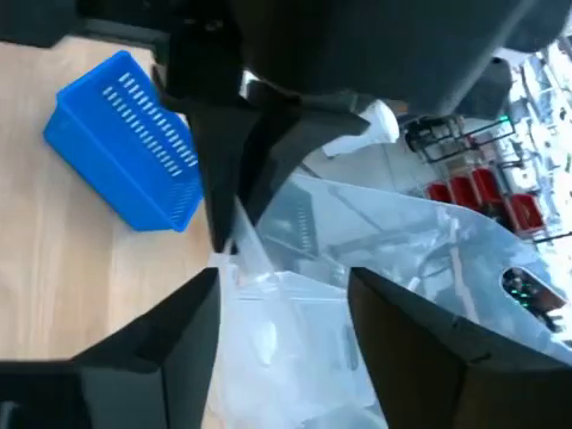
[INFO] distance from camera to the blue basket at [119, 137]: 40 cm
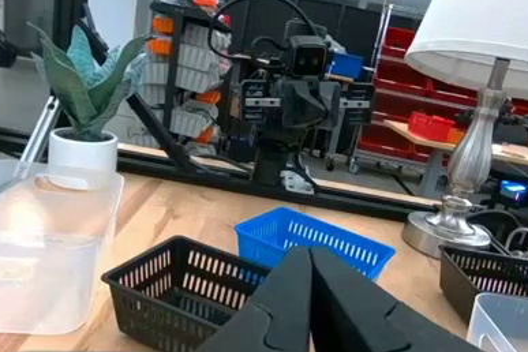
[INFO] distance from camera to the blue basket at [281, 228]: 55 cm
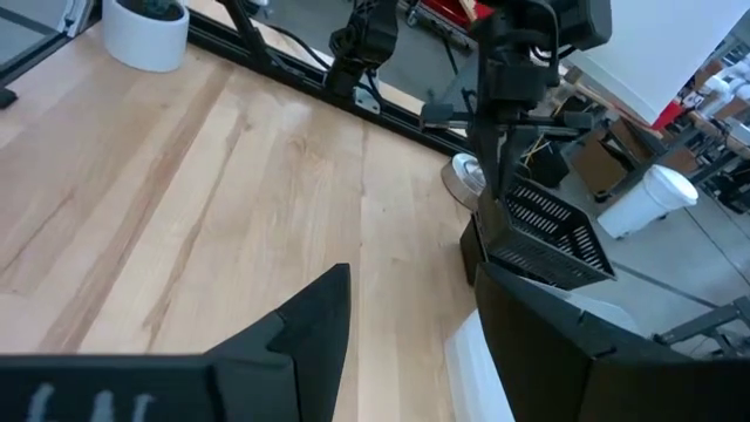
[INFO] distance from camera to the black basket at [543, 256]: 40 cm
